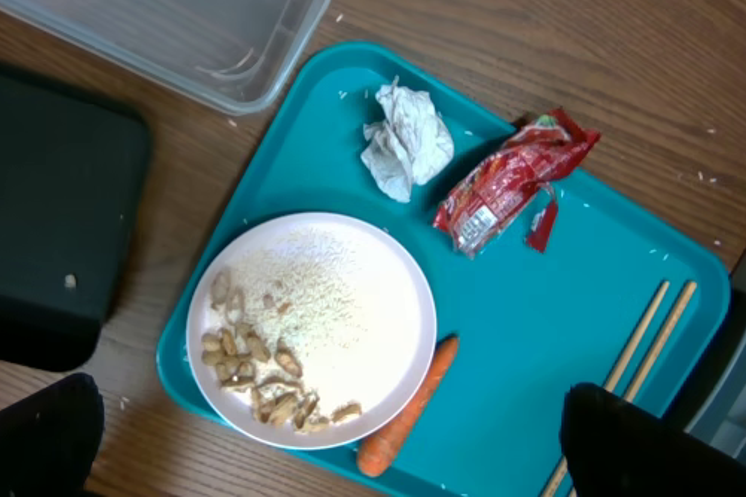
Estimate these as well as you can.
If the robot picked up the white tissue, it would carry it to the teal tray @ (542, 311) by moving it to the right in the frame.
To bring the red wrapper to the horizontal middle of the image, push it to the left.
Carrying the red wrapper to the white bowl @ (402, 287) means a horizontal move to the left in the frame.
